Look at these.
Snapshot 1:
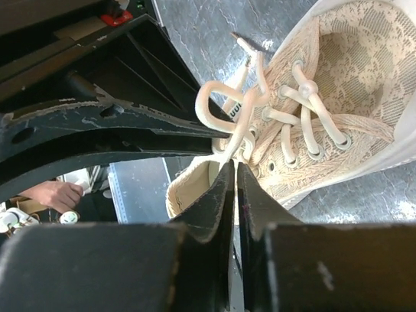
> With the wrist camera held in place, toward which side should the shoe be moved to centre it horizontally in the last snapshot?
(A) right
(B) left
(B) left
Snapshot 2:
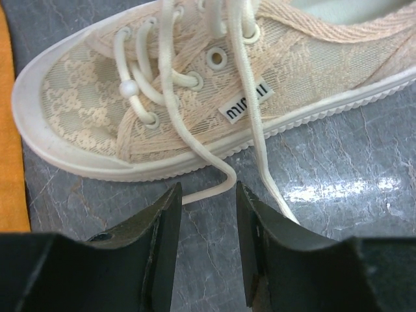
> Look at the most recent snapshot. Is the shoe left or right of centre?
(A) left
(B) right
(A) left
